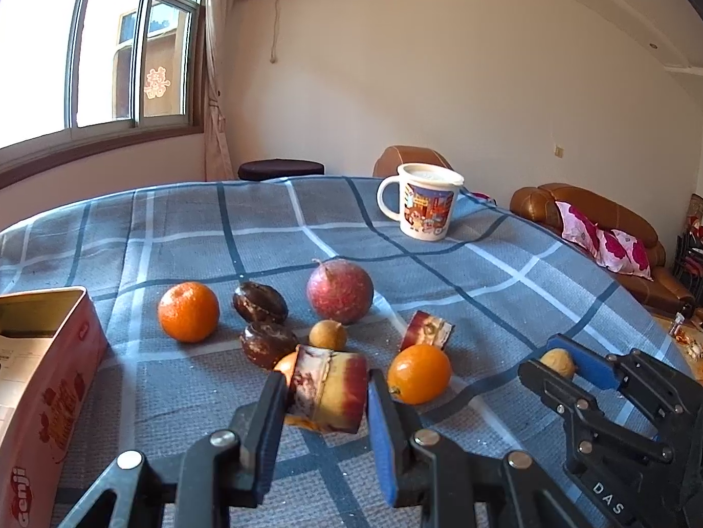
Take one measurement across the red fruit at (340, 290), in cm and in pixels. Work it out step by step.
True size ≈ 5.1 cm
Opposite edges: (307, 282), (372, 298)
Size in pixels = √((372 − 307)² + (298 − 282)²) = 67 px
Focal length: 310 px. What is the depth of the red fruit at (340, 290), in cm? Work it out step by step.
Depth = focal length × true size ÷ size in pixels = 310 × 5.1 ÷ 67 = 23.6 cm
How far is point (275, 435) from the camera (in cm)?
8.8
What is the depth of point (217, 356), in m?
0.205
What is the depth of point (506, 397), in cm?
18.4
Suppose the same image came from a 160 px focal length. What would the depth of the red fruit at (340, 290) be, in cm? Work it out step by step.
Depth = focal length × true size ÷ size in pixels = 160 × 5.1 ÷ 67 = 12.2 cm
